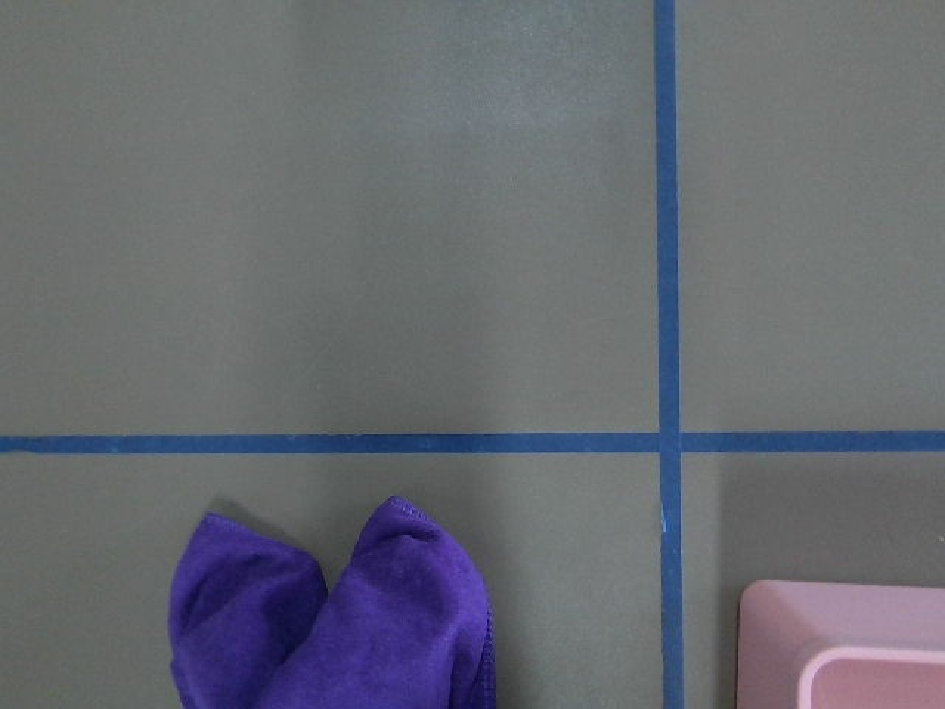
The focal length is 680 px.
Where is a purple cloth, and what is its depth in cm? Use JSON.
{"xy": [399, 638], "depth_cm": 30.3}
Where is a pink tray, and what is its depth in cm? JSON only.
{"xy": [821, 646], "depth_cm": 23.8}
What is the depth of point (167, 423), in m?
0.36
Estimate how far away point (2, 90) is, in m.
0.37
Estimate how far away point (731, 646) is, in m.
0.34
